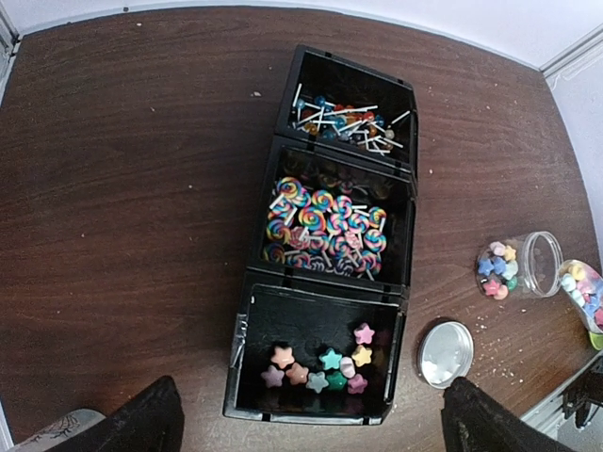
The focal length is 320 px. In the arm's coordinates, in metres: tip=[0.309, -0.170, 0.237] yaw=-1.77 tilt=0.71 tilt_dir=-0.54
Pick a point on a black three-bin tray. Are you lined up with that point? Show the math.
Black three-bin tray: pixel (318, 282)
Spot straight below the gripper: (250, 338)
Gap right in the picture ≈ 0.048 m
Gap up in the picture ≈ 0.051 m
Picture right, in the arm's axes = (cos(yaw), sin(yaw)) = (cos(-1.77), sin(-1.77)) = (-0.198, -0.980)
Picture up, in the arm's axes = (-sin(yaw), cos(yaw)) = (0.980, -0.198)
Move = gap right × picture right + gap up × picture up = 0.048 × (-0.198, -0.980) + 0.051 × (0.980, -0.198) = (0.040, -0.057) m
Target = tip + move = (0.309, -0.170) + (0.040, -0.057) = (0.349, -0.227) m
Length of the move = √(0.040² + (-0.057)²) = 0.070 m
Lined up (within 0.02 m)? 0.070 ≥ 0.02, so no
